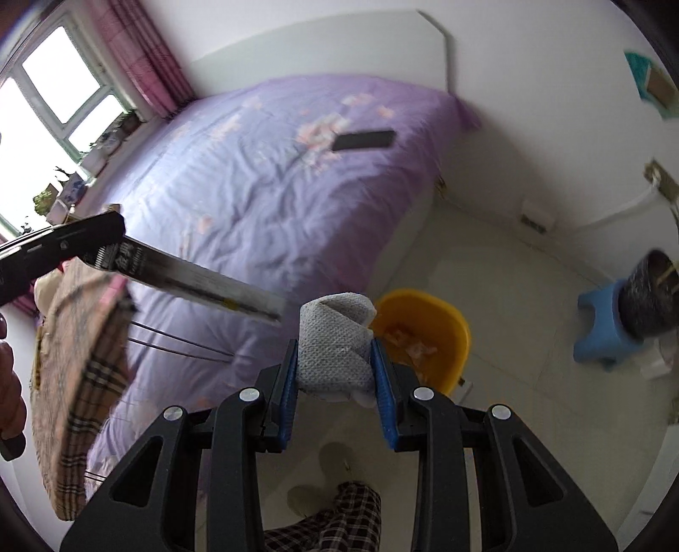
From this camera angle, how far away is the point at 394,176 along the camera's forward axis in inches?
20.59

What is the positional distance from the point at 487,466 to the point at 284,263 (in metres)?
0.448

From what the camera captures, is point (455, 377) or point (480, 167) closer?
point (455, 377)

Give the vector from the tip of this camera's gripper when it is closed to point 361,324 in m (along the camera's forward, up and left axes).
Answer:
(0.006, 0.013, -0.011)

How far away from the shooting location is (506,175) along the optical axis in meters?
0.715

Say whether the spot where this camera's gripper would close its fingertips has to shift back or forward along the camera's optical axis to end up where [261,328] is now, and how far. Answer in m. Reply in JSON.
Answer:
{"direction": "forward", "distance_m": 0.303}

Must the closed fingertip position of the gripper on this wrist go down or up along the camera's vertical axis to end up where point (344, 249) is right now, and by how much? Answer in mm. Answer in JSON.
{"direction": "up", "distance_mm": 92}

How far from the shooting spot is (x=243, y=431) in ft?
0.200

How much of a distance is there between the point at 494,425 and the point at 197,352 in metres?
0.512

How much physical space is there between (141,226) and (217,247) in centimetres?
53.6

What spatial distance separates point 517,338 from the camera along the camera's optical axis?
72.6 cm

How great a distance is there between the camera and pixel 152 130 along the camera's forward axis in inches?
53.11

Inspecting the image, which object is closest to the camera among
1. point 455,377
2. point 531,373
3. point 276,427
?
point 276,427

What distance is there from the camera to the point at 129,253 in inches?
4.46

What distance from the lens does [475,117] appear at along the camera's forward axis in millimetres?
609

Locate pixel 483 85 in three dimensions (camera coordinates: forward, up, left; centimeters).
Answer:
(50.5, 55.6, -41.4)

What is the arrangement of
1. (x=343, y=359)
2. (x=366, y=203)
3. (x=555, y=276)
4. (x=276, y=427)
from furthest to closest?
(x=555, y=276)
(x=366, y=203)
(x=343, y=359)
(x=276, y=427)

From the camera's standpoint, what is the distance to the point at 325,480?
667mm

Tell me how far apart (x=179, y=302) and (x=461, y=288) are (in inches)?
34.47

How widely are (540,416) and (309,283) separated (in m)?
0.855

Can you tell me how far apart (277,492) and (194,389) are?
0.602 metres

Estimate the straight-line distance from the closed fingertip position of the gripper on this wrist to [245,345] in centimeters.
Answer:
35.7

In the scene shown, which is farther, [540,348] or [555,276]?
[555,276]

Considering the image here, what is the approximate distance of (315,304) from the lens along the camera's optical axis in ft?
0.409

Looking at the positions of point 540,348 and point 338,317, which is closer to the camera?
point 338,317

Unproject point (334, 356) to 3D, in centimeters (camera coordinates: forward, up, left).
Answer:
(10.2, -3.1, 0.2)

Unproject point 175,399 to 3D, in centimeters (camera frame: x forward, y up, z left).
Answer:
(39.9, -23.6, 32.1)
